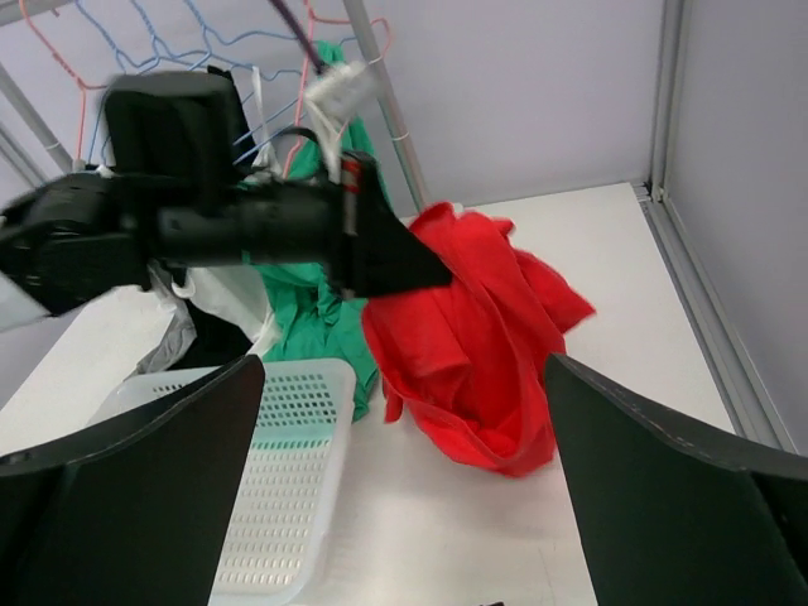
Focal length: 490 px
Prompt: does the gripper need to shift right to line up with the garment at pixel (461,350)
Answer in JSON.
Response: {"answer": true}

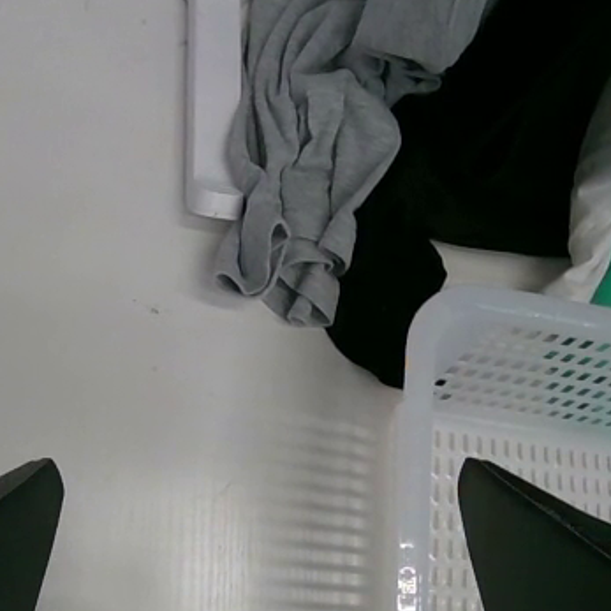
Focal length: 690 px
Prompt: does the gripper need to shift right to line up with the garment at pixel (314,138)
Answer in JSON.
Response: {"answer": true}

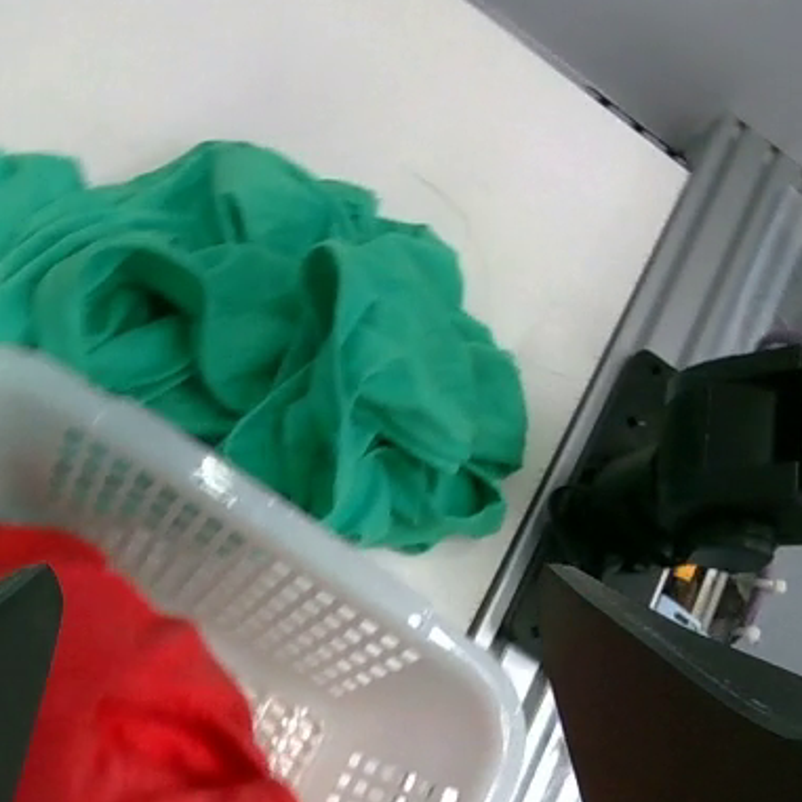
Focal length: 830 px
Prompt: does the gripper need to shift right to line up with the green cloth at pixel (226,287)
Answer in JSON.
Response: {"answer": false}

